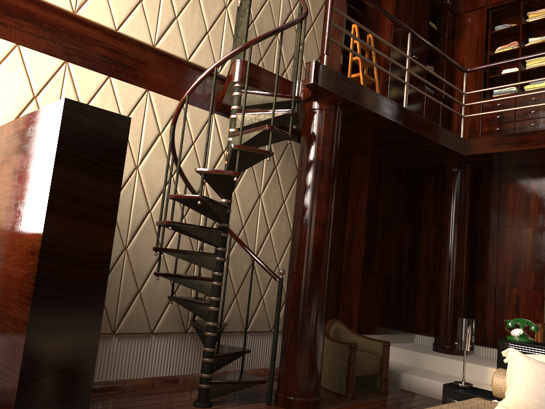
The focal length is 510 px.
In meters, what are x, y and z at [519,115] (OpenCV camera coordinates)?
(2.63, -0.94, 5.37)

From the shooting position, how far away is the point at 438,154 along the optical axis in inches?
195

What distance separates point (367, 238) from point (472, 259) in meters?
1.19

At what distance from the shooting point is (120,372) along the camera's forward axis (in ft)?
11.7

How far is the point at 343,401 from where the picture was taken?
3839 millimetres

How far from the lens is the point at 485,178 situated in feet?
17.6

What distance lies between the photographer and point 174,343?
12.7 feet

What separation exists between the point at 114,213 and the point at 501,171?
4.33 m

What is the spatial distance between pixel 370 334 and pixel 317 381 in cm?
174

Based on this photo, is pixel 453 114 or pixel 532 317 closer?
pixel 532 317

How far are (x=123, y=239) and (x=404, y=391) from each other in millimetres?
2716

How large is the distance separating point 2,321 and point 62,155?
2.57ft

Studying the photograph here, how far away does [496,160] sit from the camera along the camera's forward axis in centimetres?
497

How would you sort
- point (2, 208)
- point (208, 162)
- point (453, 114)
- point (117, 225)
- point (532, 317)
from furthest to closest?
point (453, 114) > point (532, 317) > point (208, 162) > point (117, 225) > point (2, 208)

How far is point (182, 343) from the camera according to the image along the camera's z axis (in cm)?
393

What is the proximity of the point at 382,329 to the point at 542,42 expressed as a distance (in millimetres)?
3498

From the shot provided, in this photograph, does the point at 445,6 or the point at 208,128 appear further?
the point at 445,6

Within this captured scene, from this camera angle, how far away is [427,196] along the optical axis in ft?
19.2

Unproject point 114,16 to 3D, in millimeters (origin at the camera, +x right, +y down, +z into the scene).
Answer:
(-1115, -1326, 3575)

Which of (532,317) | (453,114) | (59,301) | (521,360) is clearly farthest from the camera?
(453,114)

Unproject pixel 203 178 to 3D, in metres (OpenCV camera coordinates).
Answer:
(-0.43, -0.16, 3.13)

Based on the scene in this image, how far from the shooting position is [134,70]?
3.78 meters

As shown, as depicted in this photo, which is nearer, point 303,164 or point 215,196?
point 303,164
